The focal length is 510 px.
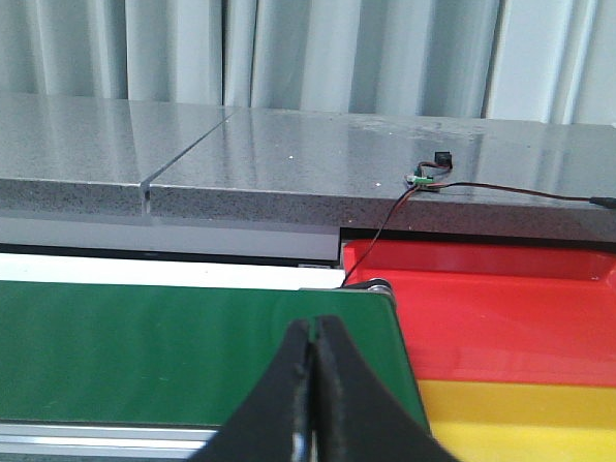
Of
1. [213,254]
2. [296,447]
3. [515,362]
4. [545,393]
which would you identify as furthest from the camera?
[213,254]

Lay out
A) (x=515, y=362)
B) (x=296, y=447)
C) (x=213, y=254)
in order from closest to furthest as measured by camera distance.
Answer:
1. (x=296, y=447)
2. (x=515, y=362)
3. (x=213, y=254)

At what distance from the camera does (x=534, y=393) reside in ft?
1.221

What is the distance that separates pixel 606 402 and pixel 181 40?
1.096 metres

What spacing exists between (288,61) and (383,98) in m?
0.246

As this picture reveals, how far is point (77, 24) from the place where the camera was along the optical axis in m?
1.195

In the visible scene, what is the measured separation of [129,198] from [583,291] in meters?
0.521

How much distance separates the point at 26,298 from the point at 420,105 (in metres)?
1.016

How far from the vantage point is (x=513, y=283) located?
1.930 ft

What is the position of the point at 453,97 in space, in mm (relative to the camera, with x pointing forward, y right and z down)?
(1219, 350, -321)

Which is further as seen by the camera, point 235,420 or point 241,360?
point 241,360

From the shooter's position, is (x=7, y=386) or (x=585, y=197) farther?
(x=585, y=197)

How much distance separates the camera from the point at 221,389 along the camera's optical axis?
0.994ft

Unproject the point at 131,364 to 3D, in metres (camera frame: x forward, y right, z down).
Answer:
(0.320, -0.109, 0.082)

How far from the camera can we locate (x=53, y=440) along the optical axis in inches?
10.74

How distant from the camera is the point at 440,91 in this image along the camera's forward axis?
1.223m

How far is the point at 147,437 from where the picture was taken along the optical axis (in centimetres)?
27.4

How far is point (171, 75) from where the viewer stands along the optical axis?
1218mm

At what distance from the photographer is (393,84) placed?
3.979 feet

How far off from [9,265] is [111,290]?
0.869 feet

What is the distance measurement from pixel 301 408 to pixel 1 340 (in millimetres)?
329

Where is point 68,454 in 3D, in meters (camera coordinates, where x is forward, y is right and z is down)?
(0.276, -0.127, 0.118)

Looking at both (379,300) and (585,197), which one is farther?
(585,197)
